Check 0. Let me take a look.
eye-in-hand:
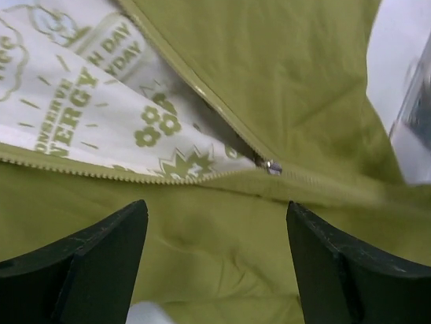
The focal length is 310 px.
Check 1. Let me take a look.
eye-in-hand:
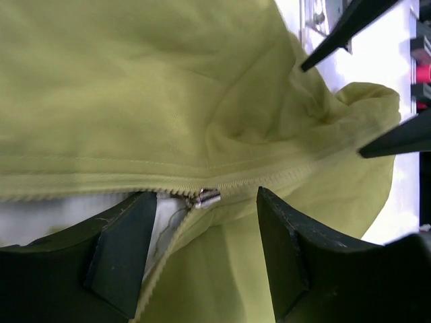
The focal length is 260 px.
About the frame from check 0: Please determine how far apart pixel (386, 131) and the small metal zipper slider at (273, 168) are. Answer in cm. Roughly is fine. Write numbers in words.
twenty centimetres
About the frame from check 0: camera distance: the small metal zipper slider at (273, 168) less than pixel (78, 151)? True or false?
false
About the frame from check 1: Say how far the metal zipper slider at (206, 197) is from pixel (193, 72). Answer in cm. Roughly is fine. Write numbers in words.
seven centimetres
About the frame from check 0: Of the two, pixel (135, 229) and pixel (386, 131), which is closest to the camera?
pixel (135, 229)
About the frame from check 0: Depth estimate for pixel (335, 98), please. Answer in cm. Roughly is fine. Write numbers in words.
twenty-nine centimetres
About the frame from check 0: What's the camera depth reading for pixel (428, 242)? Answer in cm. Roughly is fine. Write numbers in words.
thirty-two centimetres
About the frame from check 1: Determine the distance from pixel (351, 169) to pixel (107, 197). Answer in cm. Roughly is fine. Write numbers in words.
twenty-one centimetres
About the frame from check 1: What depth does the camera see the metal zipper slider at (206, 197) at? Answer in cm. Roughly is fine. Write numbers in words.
fifteen centimetres
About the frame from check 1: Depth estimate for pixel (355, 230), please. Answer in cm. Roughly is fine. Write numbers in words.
twenty-three centimetres
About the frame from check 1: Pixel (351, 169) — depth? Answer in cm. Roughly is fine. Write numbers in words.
twenty-four centimetres
